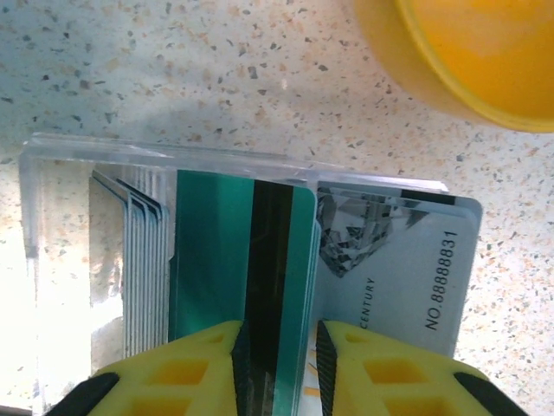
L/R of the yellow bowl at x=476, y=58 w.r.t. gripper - right
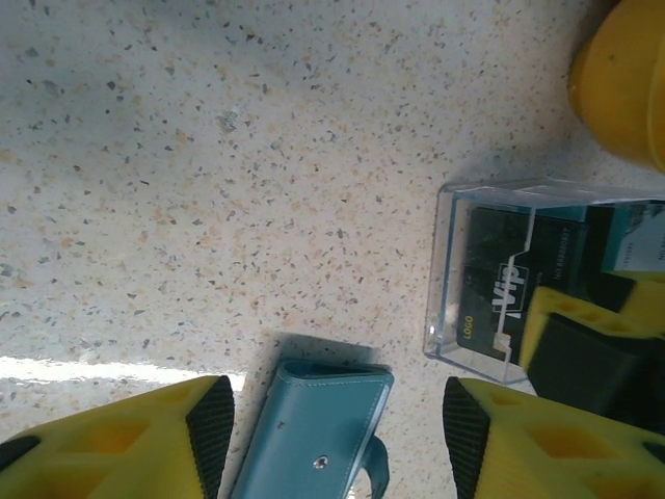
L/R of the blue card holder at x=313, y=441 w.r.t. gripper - left
